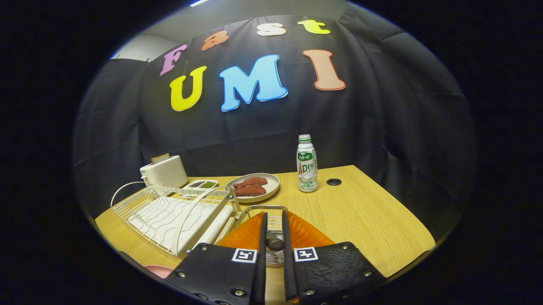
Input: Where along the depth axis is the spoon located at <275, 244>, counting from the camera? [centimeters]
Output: 8.6 cm
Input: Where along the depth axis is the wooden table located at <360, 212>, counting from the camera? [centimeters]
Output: 25.9 cm
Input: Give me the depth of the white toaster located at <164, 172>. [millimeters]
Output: 453 mm
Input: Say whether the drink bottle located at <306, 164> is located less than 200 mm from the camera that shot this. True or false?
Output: false
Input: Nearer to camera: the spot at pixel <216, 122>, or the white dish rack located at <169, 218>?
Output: the white dish rack located at <169, 218>
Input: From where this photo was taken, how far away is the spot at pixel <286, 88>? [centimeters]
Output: 54.9 cm
